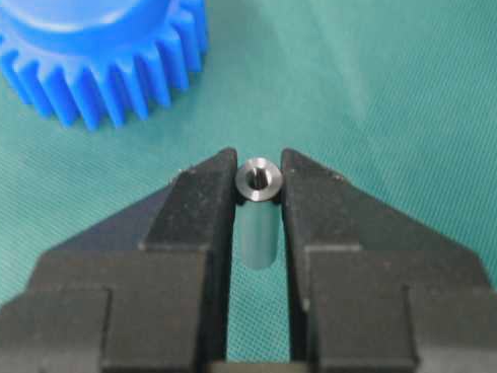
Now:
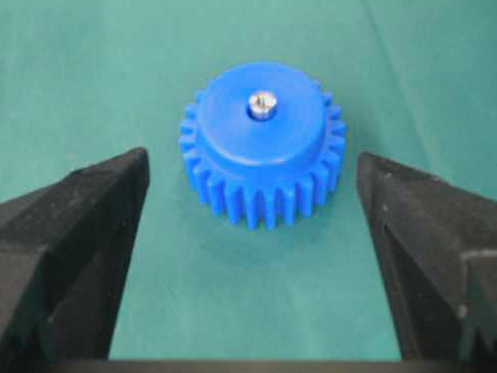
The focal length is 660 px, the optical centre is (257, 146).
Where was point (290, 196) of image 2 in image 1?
[129, 74]
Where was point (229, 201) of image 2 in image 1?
[48, 89]
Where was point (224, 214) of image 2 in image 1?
[53, 114]
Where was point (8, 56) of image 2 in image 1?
out of view
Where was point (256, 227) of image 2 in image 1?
[97, 128]
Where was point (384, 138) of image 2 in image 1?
[266, 1]
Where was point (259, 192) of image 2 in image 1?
[86, 72]
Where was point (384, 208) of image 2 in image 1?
on the gripper
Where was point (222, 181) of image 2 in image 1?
[34, 63]
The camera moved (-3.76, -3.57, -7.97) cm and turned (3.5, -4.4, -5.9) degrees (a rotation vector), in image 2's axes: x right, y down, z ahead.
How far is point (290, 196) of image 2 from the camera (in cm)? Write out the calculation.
In image 1: (129, 74)
Lens distortion: small
Without the rotation = (129, 74) rotated by (-3.5, 4.4, 5.9) degrees = (187, 105)
Disparity in x = 187 - 290 = -103 px
Pixels from centre = 187 - 257 = -70 px
Depth = (focal length * move right - pixels from centre * move ahead) / disparity = (660 * (-3.76) - (-70) * (-7.97)) / (-103) = (-2481.6 - 557.9) / (-103) = -3039.5 / (-103) = 29.5 cm
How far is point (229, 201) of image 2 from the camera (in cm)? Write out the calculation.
In image 1: (48, 89)
Lens distortion: small
Without the rotation = (48, 89) rotated by (-3.5, 4.4, 5.9) degrees = (108, 112)
Disparity in x = 108 - 229 = -121 px
Pixels from centre = 108 - 257 = -149 px
Depth = (focal length * move right - pixels from centre * move ahead) / disparity = (660 * (-3.76) - (-149) * (-7.97)) / (-121) = (-2481.6 - 1187.53) / (-121) = -3669.13 / (-121) = 30.3 cm
